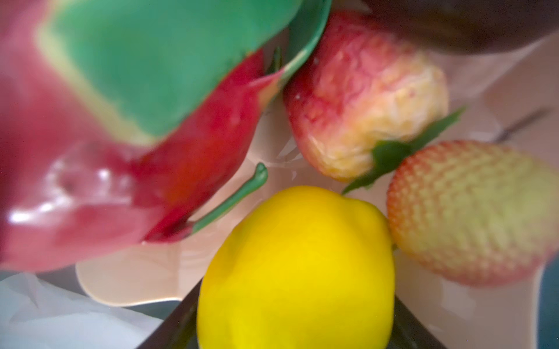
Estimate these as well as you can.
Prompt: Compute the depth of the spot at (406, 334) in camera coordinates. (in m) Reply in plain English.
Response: Roughly 0.063 m from the viewpoint.

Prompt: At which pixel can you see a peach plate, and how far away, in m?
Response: (136, 272), 0.113 m

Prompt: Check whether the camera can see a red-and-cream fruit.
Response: yes

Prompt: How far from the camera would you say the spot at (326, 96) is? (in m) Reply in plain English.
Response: 0.064 m.

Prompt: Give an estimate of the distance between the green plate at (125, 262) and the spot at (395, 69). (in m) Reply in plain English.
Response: This photo doesn't show any green plate.

